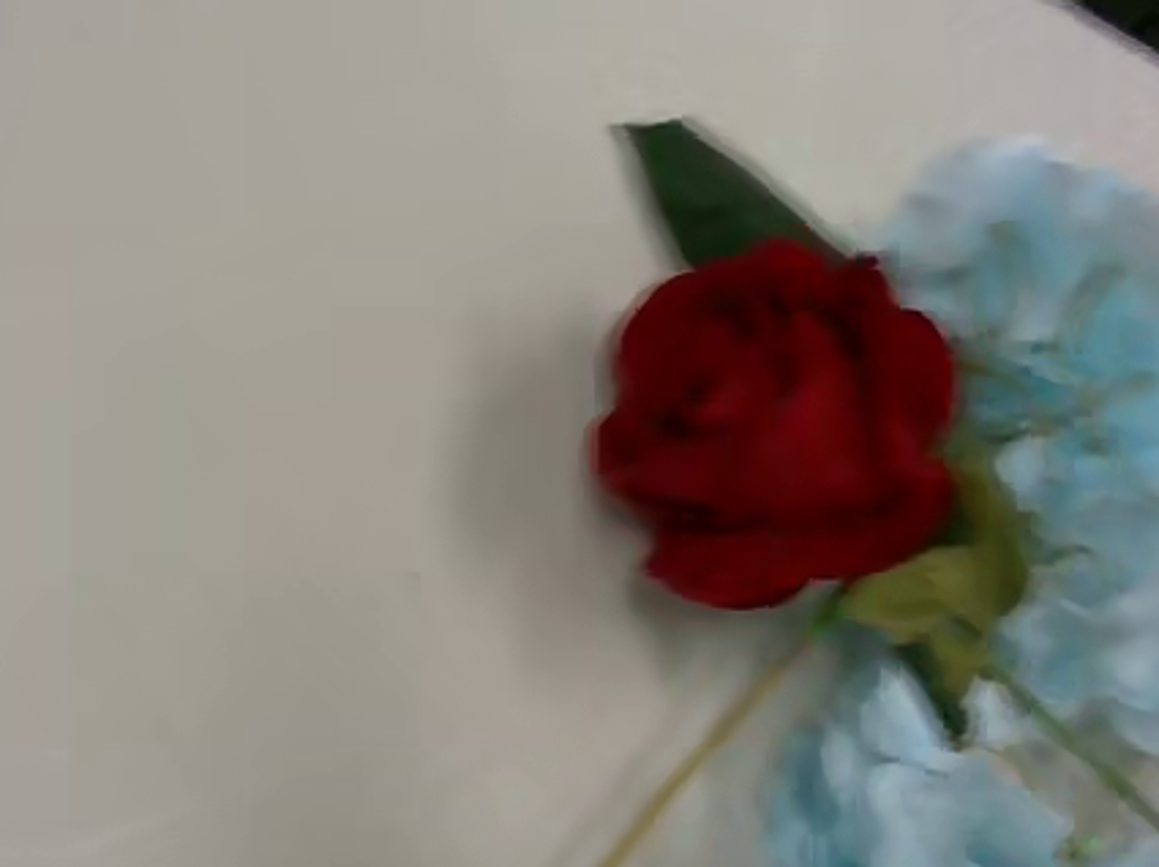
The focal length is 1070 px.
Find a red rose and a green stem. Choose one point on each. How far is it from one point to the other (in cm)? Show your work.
Red rose: at (762, 423), depth ≈ 21.4 cm
Green stem: at (1021, 696), depth ≈ 31.2 cm
Offset across the image ≈ 11.6 cm
Depth offset = 31.2 − 21.4 = 9.8 cm
Straight-line distance = √(offset across the image² + depth offset²) = √(11.6² + 9.8²) = 15.2 cm
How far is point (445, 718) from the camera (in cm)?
22.8
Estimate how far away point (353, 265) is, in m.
0.234
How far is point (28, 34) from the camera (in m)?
0.201
